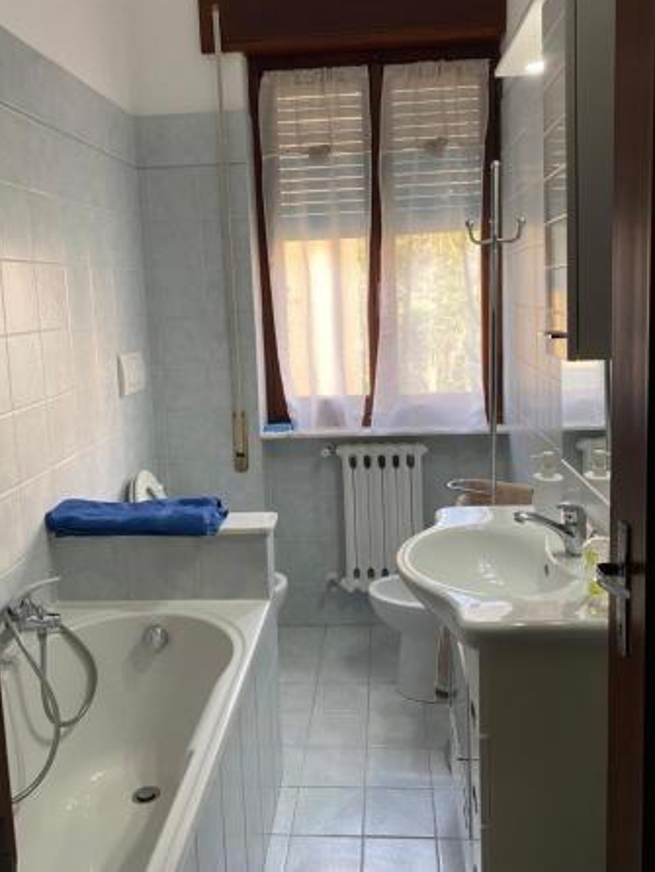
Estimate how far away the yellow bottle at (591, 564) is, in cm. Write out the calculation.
Edge pixels: (595, 533), (594, 610)
Real span ≈ 16.6 cm
Span in pixels = √((595 − 594)² + (610 − 533)²) = 77 px
Focal length ≈ 760 px
Depth = focal length × real span / span in pixels = 760 × 16.6 / 77 = 163.8 cm
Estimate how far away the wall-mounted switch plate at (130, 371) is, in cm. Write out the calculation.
Edge pixels: (129, 352), (133, 395)
Real span ≈ 16.3 cm
Span in pixels = √((133 − 129)² + (395 − 352)²) = 43 px
Depth = focal length × real span / span in pixels = 760 × 16.3 / 43 = 288.1 cm
